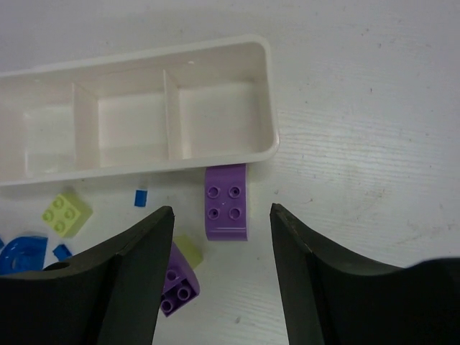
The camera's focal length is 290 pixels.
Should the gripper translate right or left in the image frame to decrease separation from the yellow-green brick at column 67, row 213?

left

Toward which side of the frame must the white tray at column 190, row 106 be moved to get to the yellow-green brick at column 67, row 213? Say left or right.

left

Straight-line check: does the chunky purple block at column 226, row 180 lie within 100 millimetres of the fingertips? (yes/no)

Yes

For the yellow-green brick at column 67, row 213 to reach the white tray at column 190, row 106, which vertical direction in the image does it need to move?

up

